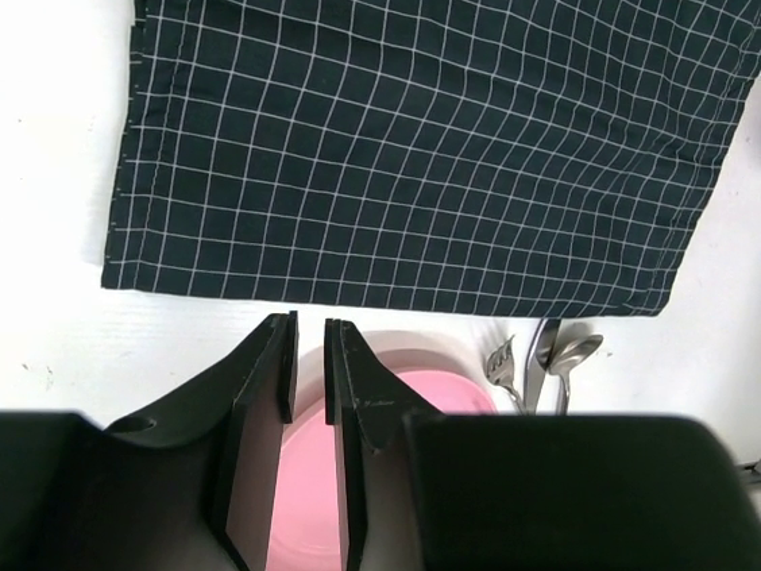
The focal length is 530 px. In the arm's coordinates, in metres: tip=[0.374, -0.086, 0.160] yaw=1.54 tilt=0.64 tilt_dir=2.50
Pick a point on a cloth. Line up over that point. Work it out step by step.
Cloth: at (471, 128)
Going straight down, the gripper lands at: (213, 211)
Gap right in the picture ≈ 0.147 m
Gap up in the picture ≈ 0.036 m
Picture right, in the arm's axes = (cos(yaw), sin(yaw)) = (cos(1.54), sin(1.54)) = (0.031, 1.000)
Picture up, in the arm's axes = (-sin(yaw), cos(yaw)) = (-1.000, 0.031)
Move = gap right × picture right + gap up × picture up = 0.147 × (0.031, 1.000) + 0.036 × (-1.000, 0.031) = (-0.031, 0.148) m
Goal = tip + move = (0.374, -0.086) + (-0.031, 0.148) = (0.343, 0.062) m
Distance to move = √((-0.031)² + 0.148²) = 0.151 m
Lined up before moving (within 0.02 m)? 0.151 ≥ 0.02, so no
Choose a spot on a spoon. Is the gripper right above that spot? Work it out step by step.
Spoon: at (574, 355)
Going straight down, the gripper lands at: (213, 211)
Gap right in the picture ≈ 0.283 m
Gap up in the picture ≈ -0.150 m
Picture right, in the arm's axes = (cos(yaw), sin(yaw)) = (cos(1.54), sin(1.54)) = (0.031, 1.000)
Picture up, in the arm's axes = (-sin(yaw), cos(yaw)) = (-1.000, 0.031)
Move = gap right × picture right + gap up × picture up = 0.283 × (0.031, 1.000) + (-0.150) × (-1.000, 0.031) = (0.159, 0.278) m
Goal = tip + move = (0.374, -0.086) + (0.159, 0.278) = (0.533, 0.192) m
Distance to move = √(0.159² + 0.278²) = 0.320 m
Lined up (within 0.02 m)? 0.320 ≥ 0.02, so no
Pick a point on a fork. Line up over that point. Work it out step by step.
Fork: at (501, 362)
Going straight down, the gripper lands at: (213, 211)
Gap right in the picture ≈ 0.212 m
Gap up in the picture ≈ -0.144 m
Picture right, in the arm's axes = (cos(yaw), sin(yaw)) = (cos(1.54), sin(1.54)) = (0.031, 1.000)
Picture up, in the arm's axes = (-sin(yaw), cos(yaw)) = (-1.000, 0.031)
Move = gap right × picture right + gap up × picture up = 0.212 × (0.031, 1.000) + (-0.144) × (-1.000, 0.031) = (0.151, 0.208) m
Goal = tip + move = (0.374, -0.086) + (0.151, 0.208) = (0.525, 0.122) m
Distance to move = √(0.151² + 0.208²) = 0.257 m
Lined up before moving (within 0.02 m)? 0.257 ≥ 0.02, so no
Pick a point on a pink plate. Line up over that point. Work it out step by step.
Pink plate: at (304, 560)
Going straight down, the gripper lands at: (213, 211)
Gap right in the picture ≈ 0.050 m
Gap up in the picture ≈ -0.278 m
Picture right, in the arm's axes = (cos(yaw), sin(yaw)) = (cos(1.54), sin(1.54)) = (0.031, 1.000)
Picture up, in the arm's axes = (-sin(yaw), cos(yaw)) = (-1.000, 0.031)
Move = gap right × picture right + gap up × picture up = 0.050 × (0.031, 1.000) + (-0.278) × (-1.000, 0.031) = (0.280, 0.041) m
Goal = tip + move = (0.374, -0.086) + (0.280, 0.041) = (0.654, -0.045) m
Distance to move = √(0.280² + 0.041²) = 0.283 m
Lined up before moving (within 0.02 m)? 0.283 ≥ 0.02, so no
